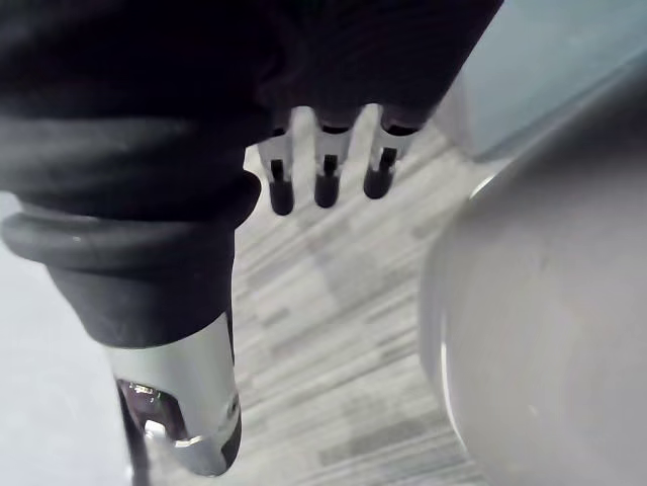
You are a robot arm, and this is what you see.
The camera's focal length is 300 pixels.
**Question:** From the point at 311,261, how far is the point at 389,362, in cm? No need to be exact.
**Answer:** ~28 centimetres

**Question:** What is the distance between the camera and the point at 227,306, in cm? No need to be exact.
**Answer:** Looks like 8 centimetres.

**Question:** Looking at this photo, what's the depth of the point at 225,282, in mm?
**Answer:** Roughly 76 millimetres from the viewpoint.

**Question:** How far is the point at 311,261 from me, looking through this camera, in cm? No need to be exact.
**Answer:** It's 72 centimetres away.

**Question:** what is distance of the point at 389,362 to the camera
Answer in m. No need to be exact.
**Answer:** 0.59 metres from the camera.

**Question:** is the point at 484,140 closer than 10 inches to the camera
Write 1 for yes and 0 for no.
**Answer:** 0

